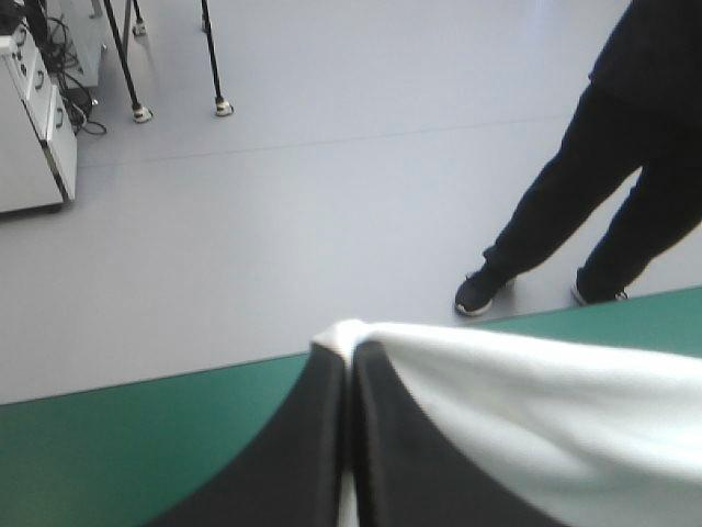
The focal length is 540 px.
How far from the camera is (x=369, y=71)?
2725mm

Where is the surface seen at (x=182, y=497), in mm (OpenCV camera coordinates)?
(-142, 227, 475)

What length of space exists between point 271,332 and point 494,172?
3.640ft

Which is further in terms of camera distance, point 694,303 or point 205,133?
point 205,133

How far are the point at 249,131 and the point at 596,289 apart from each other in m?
1.488

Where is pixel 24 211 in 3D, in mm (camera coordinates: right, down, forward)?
(-1142, -89, 1946)

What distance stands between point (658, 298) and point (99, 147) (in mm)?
2136

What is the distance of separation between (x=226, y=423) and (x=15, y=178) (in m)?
1.703

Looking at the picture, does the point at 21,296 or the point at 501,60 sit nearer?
the point at 21,296

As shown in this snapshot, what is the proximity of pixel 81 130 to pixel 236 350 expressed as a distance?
53.89 inches

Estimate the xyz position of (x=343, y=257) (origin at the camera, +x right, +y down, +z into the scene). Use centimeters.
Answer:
(-0.9, 7.0, 179.8)

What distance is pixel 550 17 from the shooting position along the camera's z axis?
3.226 metres

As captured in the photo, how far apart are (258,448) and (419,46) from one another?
10.042ft

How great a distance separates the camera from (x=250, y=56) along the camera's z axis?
2828mm

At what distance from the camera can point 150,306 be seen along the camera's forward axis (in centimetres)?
164.2

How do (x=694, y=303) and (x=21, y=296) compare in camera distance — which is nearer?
(x=694, y=303)

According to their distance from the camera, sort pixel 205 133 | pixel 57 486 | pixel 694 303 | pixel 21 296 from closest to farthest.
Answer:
pixel 57 486 → pixel 694 303 → pixel 21 296 → pixel 205 133

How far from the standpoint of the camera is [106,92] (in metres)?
2.541

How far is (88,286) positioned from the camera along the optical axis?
1698 mm

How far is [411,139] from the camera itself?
229.8 cm

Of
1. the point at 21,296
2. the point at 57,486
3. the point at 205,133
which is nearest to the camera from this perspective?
the point at 57,486

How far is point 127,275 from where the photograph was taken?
1734 millimetres

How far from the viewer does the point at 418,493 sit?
65mm
